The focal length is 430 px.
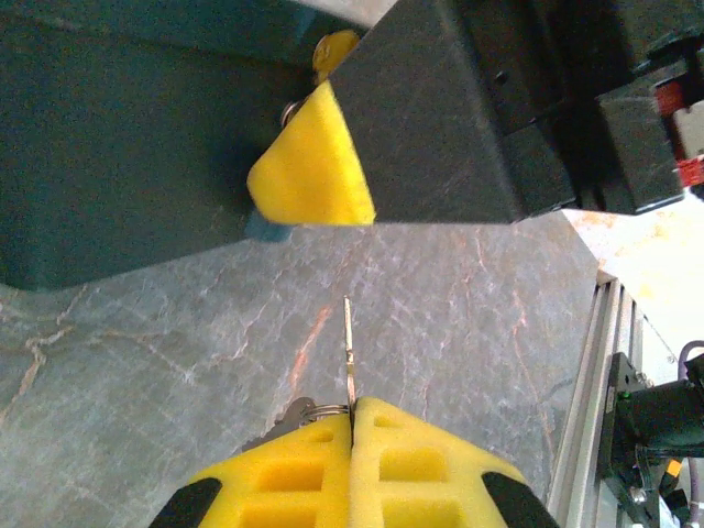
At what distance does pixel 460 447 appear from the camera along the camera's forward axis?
7.0 cm

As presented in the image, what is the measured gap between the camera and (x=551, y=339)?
0.41 metres

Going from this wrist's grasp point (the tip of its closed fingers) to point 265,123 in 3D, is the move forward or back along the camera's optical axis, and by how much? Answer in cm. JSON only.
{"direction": "forward", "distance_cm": 3.2}

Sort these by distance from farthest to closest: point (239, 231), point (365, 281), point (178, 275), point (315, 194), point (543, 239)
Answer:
point (543, 239)
point (365, 281)
point (178, 275)
point (239, 231)
point (315, 194)

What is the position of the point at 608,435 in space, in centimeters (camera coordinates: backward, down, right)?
(-38.1, 15.1, 23.3)

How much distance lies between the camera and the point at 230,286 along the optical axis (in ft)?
0.68

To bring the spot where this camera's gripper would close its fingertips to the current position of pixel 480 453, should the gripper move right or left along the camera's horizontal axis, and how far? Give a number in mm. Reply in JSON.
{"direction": "right", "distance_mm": 20}

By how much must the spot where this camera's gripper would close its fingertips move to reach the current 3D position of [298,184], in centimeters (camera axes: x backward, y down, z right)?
(-1.8, -5.5, -1.4)

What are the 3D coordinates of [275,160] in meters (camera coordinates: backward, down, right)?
(-0.112, -0.027, -0.018)

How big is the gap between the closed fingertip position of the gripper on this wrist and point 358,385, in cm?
14.0

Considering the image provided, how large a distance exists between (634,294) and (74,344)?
29.81 inches

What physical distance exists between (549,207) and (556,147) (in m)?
0.01

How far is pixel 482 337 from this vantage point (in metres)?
0.33

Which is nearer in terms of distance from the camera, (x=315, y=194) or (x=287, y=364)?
(x=315, y=194)

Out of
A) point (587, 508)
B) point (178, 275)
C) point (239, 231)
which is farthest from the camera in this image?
point (587, 508)

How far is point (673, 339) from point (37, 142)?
82.4 centimetres

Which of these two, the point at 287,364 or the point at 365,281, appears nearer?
the point at 287,364

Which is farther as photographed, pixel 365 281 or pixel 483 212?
pixel 365 281

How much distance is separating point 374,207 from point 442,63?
0.04 meters

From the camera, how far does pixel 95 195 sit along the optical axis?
4.12 inches

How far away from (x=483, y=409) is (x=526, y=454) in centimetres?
4.8

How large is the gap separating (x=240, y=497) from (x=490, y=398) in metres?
0.28

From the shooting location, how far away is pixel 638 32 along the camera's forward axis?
0.07 m

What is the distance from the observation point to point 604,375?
0.45 meters

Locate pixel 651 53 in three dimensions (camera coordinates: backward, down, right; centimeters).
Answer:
(-7.1, -3.5, 5.0)

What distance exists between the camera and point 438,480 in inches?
2.85

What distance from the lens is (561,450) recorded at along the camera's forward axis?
332mm
